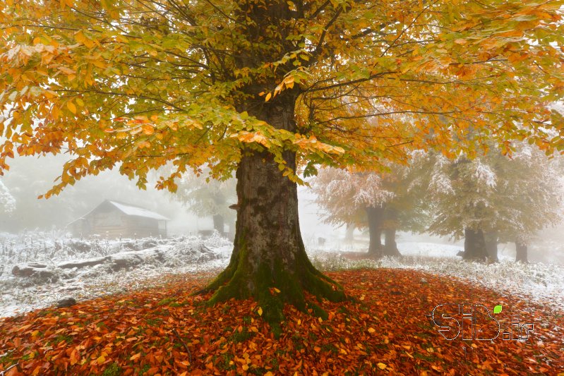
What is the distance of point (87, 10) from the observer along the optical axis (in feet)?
14.1

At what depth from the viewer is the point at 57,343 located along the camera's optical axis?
126 inches

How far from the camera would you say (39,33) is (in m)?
3.08

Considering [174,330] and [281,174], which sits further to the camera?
[281,174]

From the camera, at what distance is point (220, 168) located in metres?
5.27

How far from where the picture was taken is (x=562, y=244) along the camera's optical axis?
33312 mm

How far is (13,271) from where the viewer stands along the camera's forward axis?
9.35m

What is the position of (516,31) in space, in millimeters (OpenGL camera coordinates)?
(1864, 1246, -2189)

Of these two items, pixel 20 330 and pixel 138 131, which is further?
pixel 20 330

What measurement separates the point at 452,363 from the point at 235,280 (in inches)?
129

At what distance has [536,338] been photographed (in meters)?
4.46

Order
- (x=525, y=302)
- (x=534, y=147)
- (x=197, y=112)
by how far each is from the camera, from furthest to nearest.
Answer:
(x=534, y=147) > (x=525, y=302) > (x=197, y=112)

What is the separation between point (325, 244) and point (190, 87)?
99.1 ft

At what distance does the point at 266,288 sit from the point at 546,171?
15937 mm

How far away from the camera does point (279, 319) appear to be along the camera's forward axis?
4016 mm

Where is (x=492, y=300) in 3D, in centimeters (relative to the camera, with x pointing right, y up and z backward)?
(467, -249, -612)

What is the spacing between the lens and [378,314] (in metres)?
4.61

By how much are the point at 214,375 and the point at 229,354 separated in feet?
1.12

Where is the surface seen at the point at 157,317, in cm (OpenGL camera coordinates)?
(-179, -188, -397)

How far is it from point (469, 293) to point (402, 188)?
1000 centimetres

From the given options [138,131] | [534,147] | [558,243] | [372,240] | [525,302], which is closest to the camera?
[138,131]

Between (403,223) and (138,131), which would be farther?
(403,223)

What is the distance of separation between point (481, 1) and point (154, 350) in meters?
5.67
